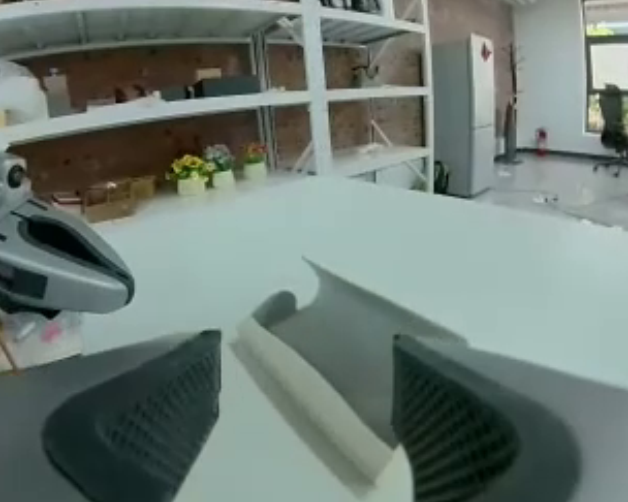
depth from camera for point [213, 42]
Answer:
158.0 cm
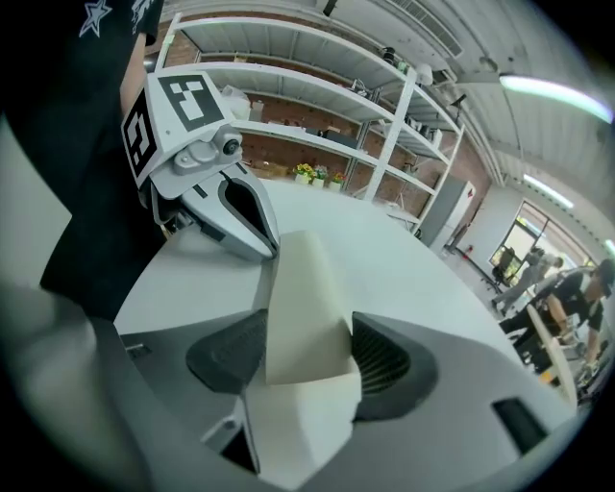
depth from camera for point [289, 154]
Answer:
155.8 cm
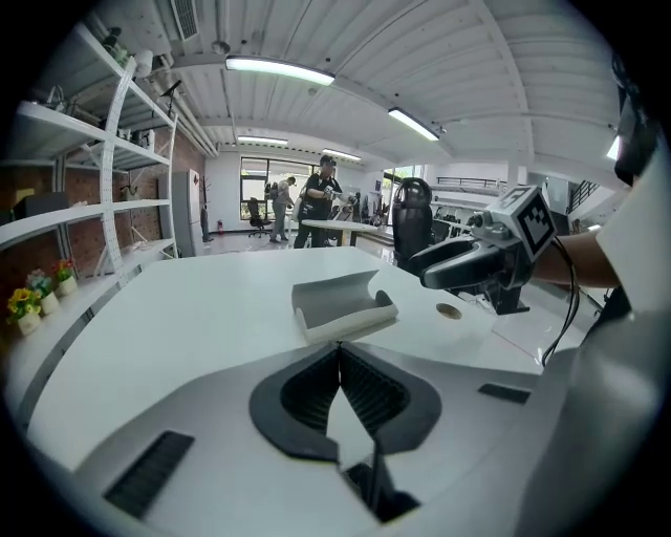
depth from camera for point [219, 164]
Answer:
381.8 cm
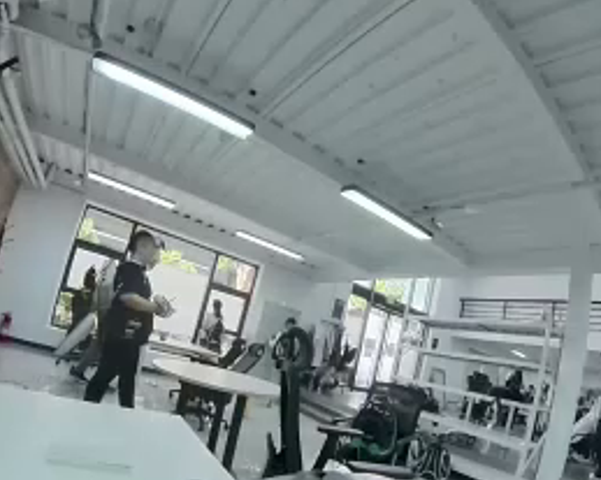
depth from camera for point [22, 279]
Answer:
468.2 cm
